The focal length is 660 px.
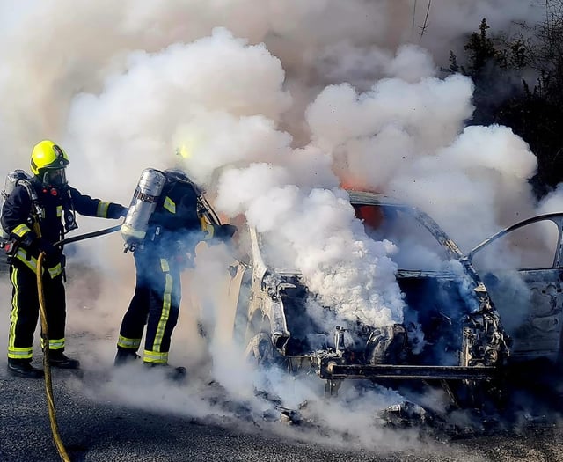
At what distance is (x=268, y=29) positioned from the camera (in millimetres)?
7812

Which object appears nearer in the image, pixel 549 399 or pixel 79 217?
pixel 549 399

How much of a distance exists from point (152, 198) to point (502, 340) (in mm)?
2941

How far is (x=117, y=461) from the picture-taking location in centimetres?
388

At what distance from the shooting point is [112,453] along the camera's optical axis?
13.1ft

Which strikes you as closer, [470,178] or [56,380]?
[56,380]

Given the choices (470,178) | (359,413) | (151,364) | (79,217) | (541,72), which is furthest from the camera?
(541,72)

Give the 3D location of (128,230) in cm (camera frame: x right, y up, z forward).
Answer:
(-125, 1, 542)

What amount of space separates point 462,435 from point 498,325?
875 mm

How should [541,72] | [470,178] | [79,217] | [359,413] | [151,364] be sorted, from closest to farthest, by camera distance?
1. [359,413]
2. [151,364]
3. [470,178]
4. [79,217]
5. [541,72]

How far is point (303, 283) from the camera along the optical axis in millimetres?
5043

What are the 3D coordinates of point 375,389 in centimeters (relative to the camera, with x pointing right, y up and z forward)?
(67, -113, 474)

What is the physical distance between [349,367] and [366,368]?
0.12 metres

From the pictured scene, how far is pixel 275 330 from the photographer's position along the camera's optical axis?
181 inches

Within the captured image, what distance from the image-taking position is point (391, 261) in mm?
5195

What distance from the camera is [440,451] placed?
438cm

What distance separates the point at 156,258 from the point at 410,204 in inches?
99.2

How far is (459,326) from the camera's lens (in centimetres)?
515

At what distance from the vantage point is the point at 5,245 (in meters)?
5.34

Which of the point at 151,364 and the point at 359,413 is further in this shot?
the point at 151,364

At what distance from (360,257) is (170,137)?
278cm

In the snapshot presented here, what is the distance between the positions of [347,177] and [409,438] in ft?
12.0

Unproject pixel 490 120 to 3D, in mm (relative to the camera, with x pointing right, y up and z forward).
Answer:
(3648, 1935, 11555)
